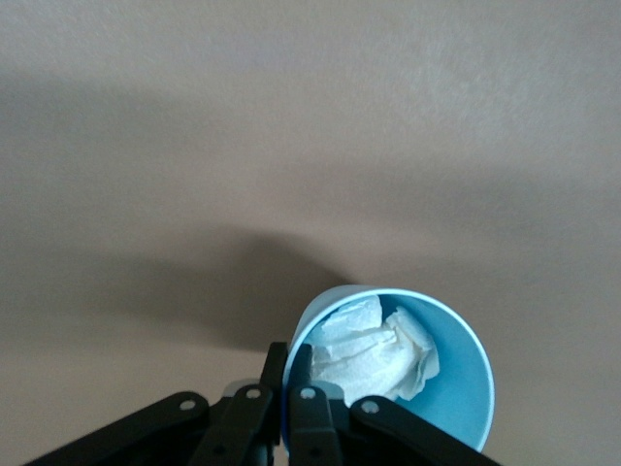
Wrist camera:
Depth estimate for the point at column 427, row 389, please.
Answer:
17.7 centimetres
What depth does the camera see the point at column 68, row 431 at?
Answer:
23.3 centimetres
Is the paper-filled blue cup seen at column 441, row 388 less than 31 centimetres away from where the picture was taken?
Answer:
Yes
